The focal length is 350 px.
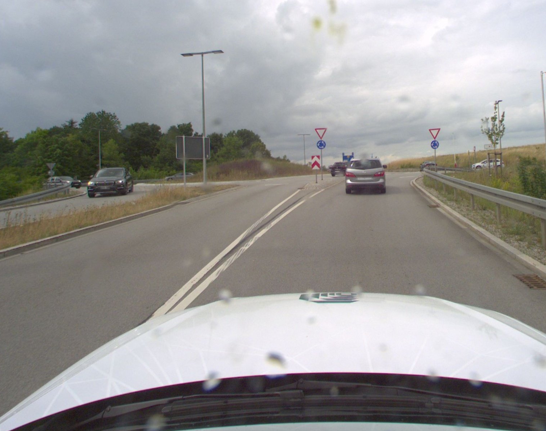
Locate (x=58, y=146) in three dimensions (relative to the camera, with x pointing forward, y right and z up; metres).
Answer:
(65.53, -36.43, 12.33)

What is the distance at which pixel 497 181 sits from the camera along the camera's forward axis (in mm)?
17803

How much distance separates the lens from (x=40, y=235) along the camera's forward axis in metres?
7.78

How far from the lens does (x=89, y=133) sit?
247 ft

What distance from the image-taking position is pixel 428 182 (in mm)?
15936

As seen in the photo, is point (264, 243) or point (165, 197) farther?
point (165, 197)

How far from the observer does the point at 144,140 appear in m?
79.7

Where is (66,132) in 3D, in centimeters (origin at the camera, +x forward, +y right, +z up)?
(7454, -4019, 1666)

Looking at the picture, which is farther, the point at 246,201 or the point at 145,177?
the point at 145,177

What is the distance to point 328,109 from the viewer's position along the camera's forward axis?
2088cm

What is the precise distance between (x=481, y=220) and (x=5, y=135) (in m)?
90.1

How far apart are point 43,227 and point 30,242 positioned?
742 mm

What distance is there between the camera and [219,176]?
39.6 metres

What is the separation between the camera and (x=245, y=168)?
41782 mm

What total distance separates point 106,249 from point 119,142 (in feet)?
263

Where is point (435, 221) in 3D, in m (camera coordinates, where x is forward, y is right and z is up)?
(8.27, 4.04, -0.16)

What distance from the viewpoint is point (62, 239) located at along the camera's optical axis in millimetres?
7814

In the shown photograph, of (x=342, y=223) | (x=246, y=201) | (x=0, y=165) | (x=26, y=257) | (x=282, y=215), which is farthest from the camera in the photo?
(x=0, y=165)

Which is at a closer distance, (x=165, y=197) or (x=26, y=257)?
(x=26, y=257)

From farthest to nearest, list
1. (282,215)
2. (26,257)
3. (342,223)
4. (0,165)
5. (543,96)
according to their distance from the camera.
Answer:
(0,165), (543,96), (282,215), (342,223), (26,257)

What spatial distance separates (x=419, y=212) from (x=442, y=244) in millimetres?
3806

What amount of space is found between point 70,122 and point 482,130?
88955mm

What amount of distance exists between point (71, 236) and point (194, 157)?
10.8 meters
